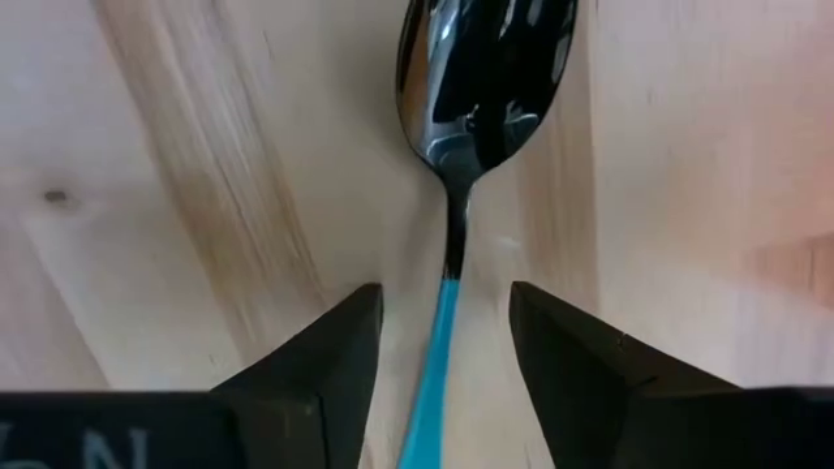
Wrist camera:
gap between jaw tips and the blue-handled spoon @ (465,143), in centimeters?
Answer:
4.2 centimeters
